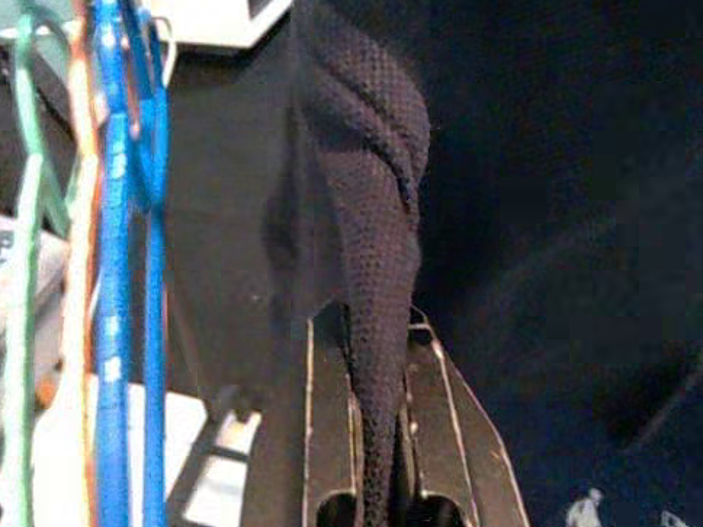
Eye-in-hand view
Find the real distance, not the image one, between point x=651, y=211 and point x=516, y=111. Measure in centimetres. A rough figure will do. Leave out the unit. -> 3
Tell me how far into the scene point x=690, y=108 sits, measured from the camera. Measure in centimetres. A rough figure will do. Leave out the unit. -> 9
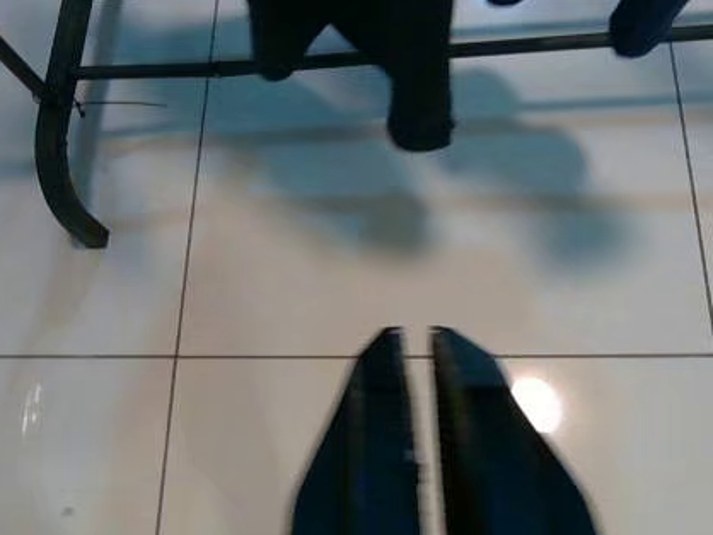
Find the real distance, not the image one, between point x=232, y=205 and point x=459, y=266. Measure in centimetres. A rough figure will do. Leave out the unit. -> 28
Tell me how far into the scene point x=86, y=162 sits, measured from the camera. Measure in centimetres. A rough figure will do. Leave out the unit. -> 89
